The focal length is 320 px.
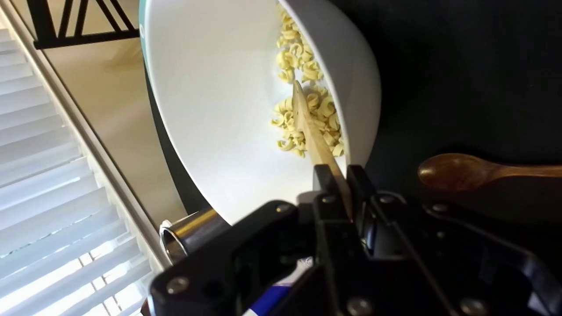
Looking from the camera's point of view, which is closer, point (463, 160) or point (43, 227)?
point (463, 160)

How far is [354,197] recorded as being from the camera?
149mm

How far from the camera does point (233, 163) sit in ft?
1.410

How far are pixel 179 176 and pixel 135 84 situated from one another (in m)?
0.612

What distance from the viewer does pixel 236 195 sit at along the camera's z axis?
408mm

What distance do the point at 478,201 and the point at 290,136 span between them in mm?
226

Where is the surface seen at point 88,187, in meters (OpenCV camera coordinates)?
(-0.606, 0.091, 1.001)

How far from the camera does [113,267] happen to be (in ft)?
3.008

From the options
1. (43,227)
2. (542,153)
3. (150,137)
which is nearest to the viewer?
(542,153)

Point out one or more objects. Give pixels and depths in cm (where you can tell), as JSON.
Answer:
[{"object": "brown wooden spoon", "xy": [456, 172], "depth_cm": 30.1}, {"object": "wooden spatula", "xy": [314, 135]}]

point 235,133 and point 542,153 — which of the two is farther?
point 235,133

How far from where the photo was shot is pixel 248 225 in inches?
4.44

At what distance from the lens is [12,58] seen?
1145 mm

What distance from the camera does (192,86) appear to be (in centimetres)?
41.0

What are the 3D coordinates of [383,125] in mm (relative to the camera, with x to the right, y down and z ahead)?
(111, -36, 355)

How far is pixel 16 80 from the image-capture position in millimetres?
1107

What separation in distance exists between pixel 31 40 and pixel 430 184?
1446 mm

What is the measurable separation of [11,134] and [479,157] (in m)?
1.256
